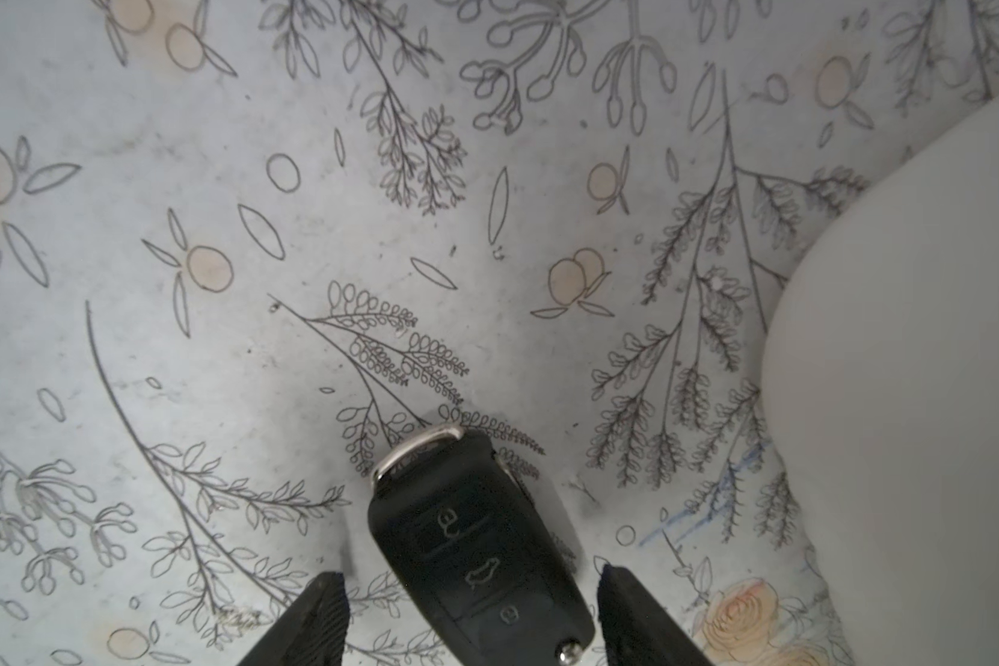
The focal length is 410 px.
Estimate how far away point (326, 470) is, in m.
0.095
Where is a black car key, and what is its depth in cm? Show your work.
Position in the image: (456, 526)
Edges: (411, 598), (541, 521)
Span in pixels = √((541 − 411)² + (598 − 521)²) = 151 px
Real span ≈ 3.2 cm
Distance = focal length × real span ÷ span in pixels = 410 × 3.2 ÷ 151 = 8.7 cm
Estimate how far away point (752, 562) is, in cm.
12.3
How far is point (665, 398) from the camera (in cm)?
10.3
